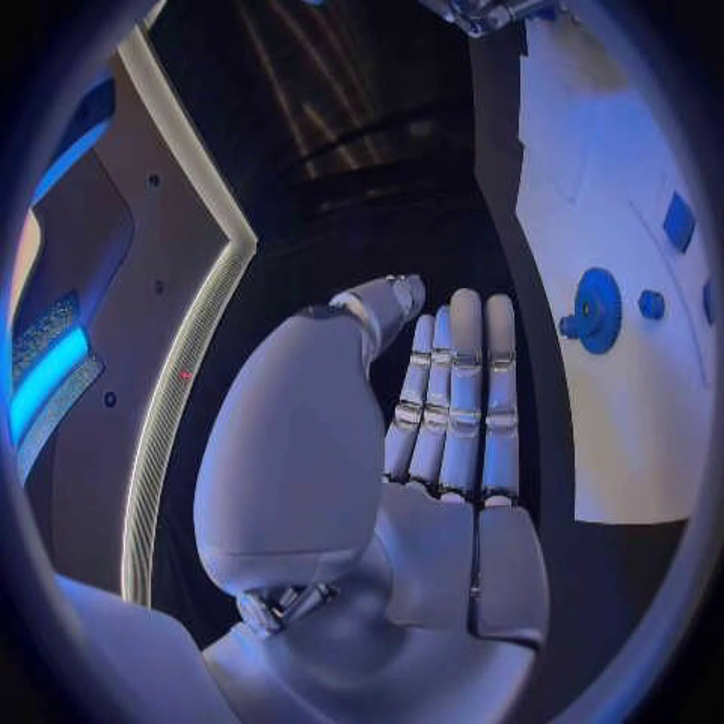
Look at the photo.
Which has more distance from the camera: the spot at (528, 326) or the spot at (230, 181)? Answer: The spot at (230, 181).
